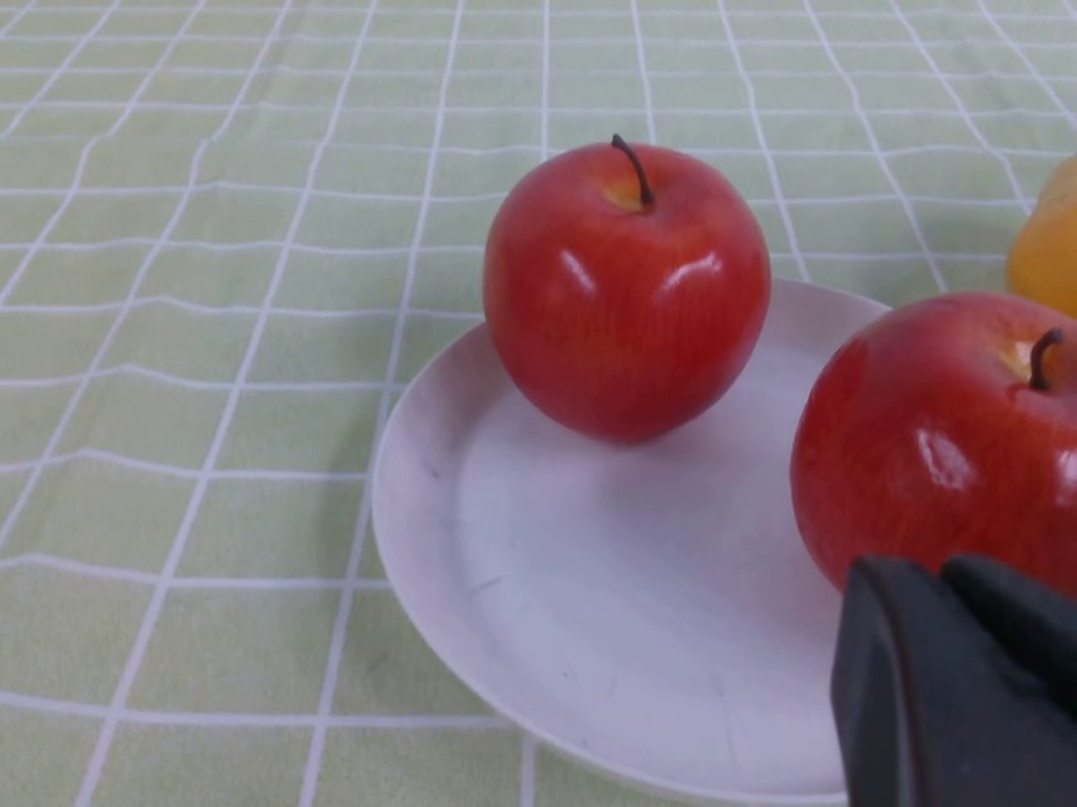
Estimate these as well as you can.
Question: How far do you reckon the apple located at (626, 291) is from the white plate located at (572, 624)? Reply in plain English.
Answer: In the real scene, the apple located at (626, 291) and the white plate located at (572, 624) are separated by 85 millimetres, point to point.

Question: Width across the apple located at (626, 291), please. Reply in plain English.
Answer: The breadth of the apple located at (626, 291) is about 78 millimetres.

